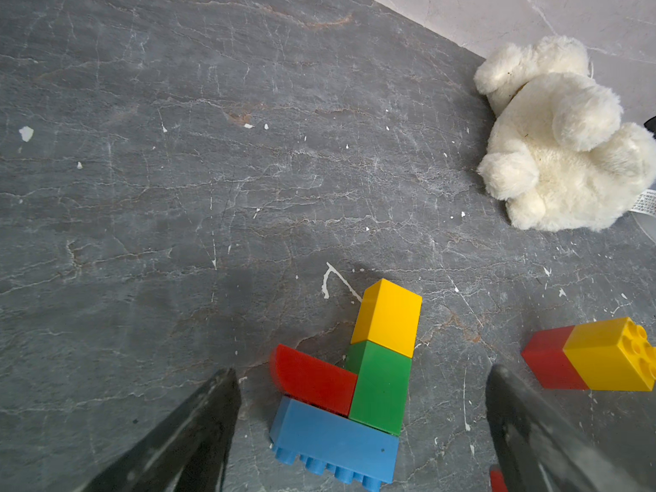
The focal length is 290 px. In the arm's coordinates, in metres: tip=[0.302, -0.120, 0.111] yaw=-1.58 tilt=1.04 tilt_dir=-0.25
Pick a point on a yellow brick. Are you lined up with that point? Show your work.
Yellow brick: at (386, 324)
Going straight down, the gripper lands at: (314, 392)
Gap right in the picture ≈ 0.043 m
Gap up in the picture ≈ 0.035 m
Picture right, in the arm's axes = (cos(yaw), sin(yaw)) = (cos(-1.58), sin(-1.58)) = (-0.009, -1.000)
Picture up, in the arm's axes = (-sin(yaw), cos(yaw)) = (1.000, -0.009)
Move = gap right · picture right + gap up · picture up = 0.043 · (-0.009, -1.000) + 0.035 · (1.000, -0.009) = (0.035, -0.043) m
Goal = tip + move = (0.302, -0.120) + (0.035, -0.043) = (0.337, -0.163) m
Length of the move = √(0.035² + (-0.043)²) = 0.055 m
Lined up (within 0.02 m)? 0.055 ≥ 0.02, so no
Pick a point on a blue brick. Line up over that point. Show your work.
Blue brick: at (341, 446)
Going straight down, the gripper lands at: (314, 392)
Gap right in the picture ≈ 0.017 m
Gap up in the picture ≈ -0.023 m
Picture right, in the arm's axes = (cos(yaw), sin(yaw)) = (cos(-1.58), sin(-1.58)) = (-0.009, -1.000)
Picture up, in the arm's axes = (-sin(yaw), cos(yaw)) = (1.000, -0.009)
Move = gap right · picture right + gap up · picture up = 0.017 · (-0.009, -1.000) + (-0.023) · (1.000, -0.009) = (-0.023, -0.017) m
Goal = tip + move = (0.302, -0.120) + (-0.023, -0.017) = (0.279, -0.137) m
Length of the move = √((-0.023)² + (-0.017)²) = 0.029 m
Already lined up (within 0.02 m)? 0.029 ≥ 0.02, so no
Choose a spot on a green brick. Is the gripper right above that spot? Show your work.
Green brick: at (381, 367)
Going straight down, the gripper lands at: (314, 392)
Gap right in the picture ≈ 0.039 m
Gap up in the picture ≈ 0.012 m
Picture right, in the arm's axes = (cos(yaw), sin(yaw)) = (cos(-1.58), sin(-1.58)) = (-0.009, -1.000)
Picture up, in the arm's axes = (-sin(yaw), cos(yaw)) = (1.000, -0.009)
Move = gap right · picture right + gap up · picture up = 0.039 · (-0.009, -1.000) + 0.012 · (1.000, -0.009) = (0.012, -0.039) m
Goal = tip + move = (0.302, -0.120) + (0.012, -0.039) = (0.314, -0.159) m
Length of the move = √(0.012² + (-0.039)²) = 0.041 m
Lined up (within 0.02 m)? 0.041 ≥ 0.02, so no
